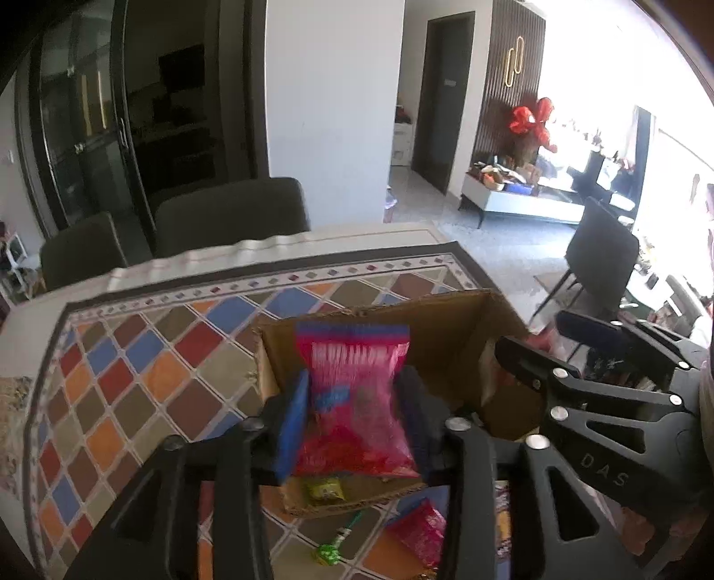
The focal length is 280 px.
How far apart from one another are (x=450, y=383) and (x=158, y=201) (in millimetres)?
3294

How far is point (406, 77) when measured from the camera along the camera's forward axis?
2621 mm

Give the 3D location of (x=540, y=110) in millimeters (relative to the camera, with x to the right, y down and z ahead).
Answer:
(1757, -1811, 1642)

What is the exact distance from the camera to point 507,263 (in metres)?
1.867

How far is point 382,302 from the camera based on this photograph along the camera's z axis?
44.9 cm

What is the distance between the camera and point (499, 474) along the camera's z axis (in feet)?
0.199

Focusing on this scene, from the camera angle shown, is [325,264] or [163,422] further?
[325,264]

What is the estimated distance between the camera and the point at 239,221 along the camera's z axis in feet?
1.844

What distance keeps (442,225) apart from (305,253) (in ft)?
6.333

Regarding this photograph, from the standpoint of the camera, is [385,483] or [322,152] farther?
[322,152]

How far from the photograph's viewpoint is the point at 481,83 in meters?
1.590

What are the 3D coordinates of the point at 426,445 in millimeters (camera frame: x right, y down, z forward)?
(21, 41, 70)

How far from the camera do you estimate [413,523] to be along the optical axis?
0.209 meters

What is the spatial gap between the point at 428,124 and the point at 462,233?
177.0cm

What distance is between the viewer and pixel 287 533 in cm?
20.4

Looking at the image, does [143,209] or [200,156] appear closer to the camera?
[143,209]

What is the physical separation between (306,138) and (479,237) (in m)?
1.645

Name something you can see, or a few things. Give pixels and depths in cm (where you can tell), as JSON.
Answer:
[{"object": "green candy", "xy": [328, 553]}, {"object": "open cardboard box", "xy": [451, 326], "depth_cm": 27.7}, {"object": "pink snack bag", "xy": [357, 402], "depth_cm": 10.3}]
